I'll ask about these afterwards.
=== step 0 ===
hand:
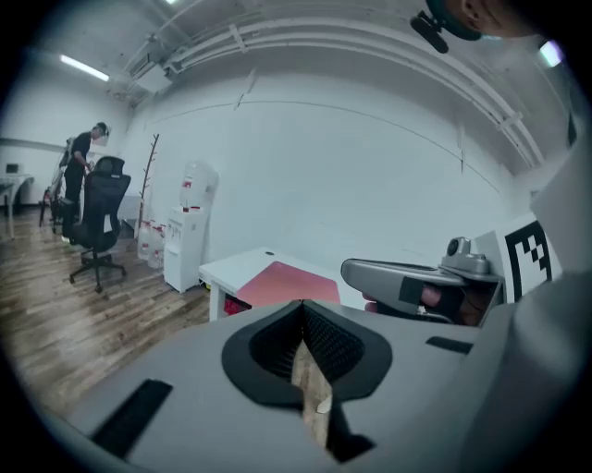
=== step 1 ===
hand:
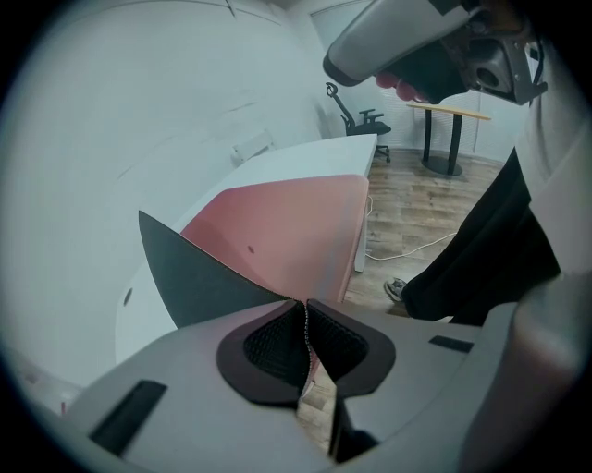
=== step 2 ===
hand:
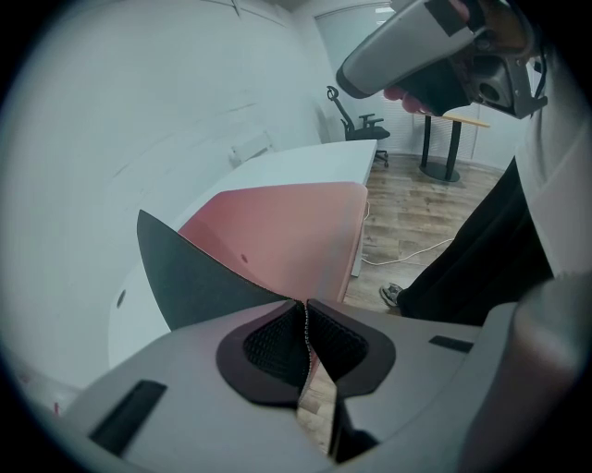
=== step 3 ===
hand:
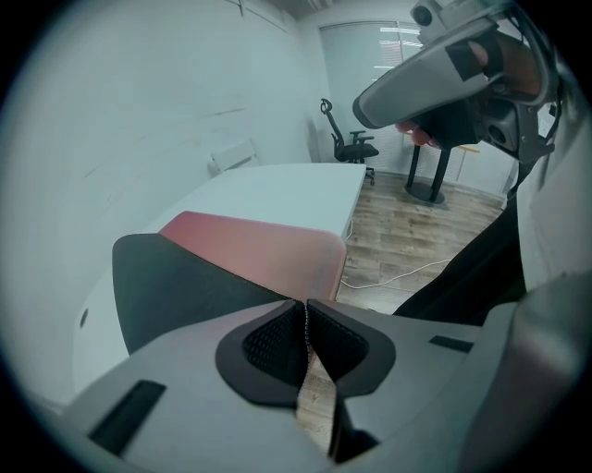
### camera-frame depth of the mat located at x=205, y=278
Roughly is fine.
14 centimeters.

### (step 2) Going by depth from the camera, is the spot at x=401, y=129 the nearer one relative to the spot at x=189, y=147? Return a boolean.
False

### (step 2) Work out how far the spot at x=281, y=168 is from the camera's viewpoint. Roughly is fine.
38 centimeters.

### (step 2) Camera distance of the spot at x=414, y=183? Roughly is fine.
128 centimeters.

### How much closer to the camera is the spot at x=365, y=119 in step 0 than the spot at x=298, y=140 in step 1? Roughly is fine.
29 centimeters.

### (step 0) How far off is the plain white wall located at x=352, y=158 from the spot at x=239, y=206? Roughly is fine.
105 centimeters.

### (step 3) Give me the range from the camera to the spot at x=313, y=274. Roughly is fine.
13 centimeters.

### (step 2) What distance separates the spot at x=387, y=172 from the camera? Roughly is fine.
158 centimeters.

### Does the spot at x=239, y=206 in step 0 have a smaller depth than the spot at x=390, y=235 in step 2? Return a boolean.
False

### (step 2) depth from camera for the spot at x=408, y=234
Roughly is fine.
91 centimeters.

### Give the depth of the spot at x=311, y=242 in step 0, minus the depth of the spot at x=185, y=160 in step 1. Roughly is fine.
59 centimeters.

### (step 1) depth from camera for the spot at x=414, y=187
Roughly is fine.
117 centimeters.

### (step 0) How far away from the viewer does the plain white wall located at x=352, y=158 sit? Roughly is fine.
101 centimeters.

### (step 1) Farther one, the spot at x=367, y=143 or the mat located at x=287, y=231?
The spot at x=367, y=143.

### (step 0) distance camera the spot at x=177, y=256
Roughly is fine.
102 centimeters.

